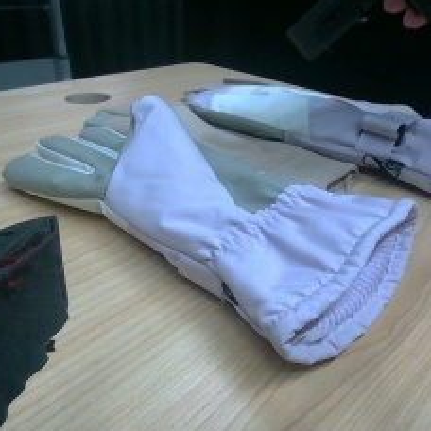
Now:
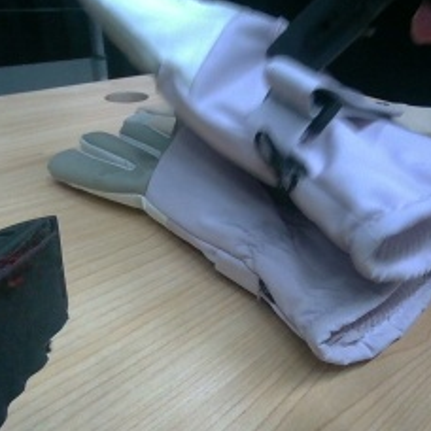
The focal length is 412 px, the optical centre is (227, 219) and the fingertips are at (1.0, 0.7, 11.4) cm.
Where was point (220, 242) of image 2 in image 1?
[181, 246]
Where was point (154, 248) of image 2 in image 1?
[114, 254]
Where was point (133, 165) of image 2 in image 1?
[92, 169]
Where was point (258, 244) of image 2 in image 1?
[219, 246]
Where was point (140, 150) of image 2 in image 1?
[101, 153]
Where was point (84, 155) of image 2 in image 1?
[41, 160]
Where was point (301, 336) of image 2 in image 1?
[266, 337]
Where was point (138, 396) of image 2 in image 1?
[99, 407]
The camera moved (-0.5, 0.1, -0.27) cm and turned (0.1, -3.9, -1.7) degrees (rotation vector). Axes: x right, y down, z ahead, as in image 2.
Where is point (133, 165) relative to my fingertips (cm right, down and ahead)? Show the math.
Same point in image 1: (92, 169)
Lens distortion: small
With the camera's turn undone = (92, 169) rotated by (-0.1, 3.9, 1.7) degrees = (124, 167)
Disparity in x = 124 - 133 = -9 px, too small to triangulate
Depth by eye ≈ 25.8 cm
Right of the camera = (x - centre x) * depth / focal length = (133 - 227) * 25.8 / 412 = -5.9 cm
Down from the camera = (y - centre y) * depth / focal length = (165 - 219) * 25.8 / 412 = -3.4 cm
Offset = (right, down, depth) - fingertips = (-5.9, -3.4, 25.8) - (1.0, 0.7, 11.4) = (-6.9, -4.1, 14.4) cm
If I closed now, would that point be between the fingertips? no
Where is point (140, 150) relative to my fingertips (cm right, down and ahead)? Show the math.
Same point in image 1: (101, 153)
Lens distortion: small
With the camera's turn undone = (101, 153) rotated by (-0.1, 3.9, 1.7) degrees = (133, 152)
Disparity in x = 133 - 140 = -7 px, too small to triangulate
Depth by eye ≈ 27.8 cm
Right of the camera = (x - centre x) * depth / focal length = (140 - 227) * 27.8 / 412 = -5.9 cm
Down from the camera = (y - centre y) * depth / focal length = (150 - 219) * 27.8 / 412 = -4.7 cm
Offset = (right, down, depth) - fingertips = (-5.9, -4.7, 27.8) - (1.0, 0.7, 11.4) = (-6.9, -5.4, 16.4) cm
If I closed now, would that point be between the fingertips? no
